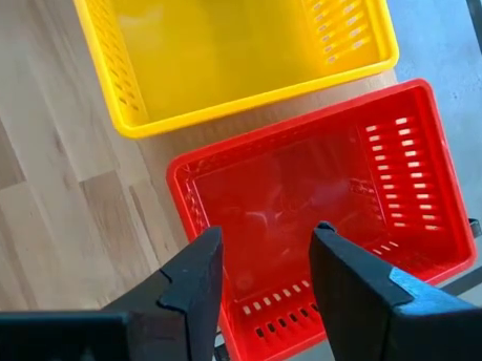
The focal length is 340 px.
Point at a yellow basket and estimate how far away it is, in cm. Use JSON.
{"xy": [291, 35], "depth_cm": 24.0}
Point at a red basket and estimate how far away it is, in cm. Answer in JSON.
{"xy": [348, 166], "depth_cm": 25.3}
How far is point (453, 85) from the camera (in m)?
1.256
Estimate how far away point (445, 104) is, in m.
1.248
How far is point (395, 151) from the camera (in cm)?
22.5
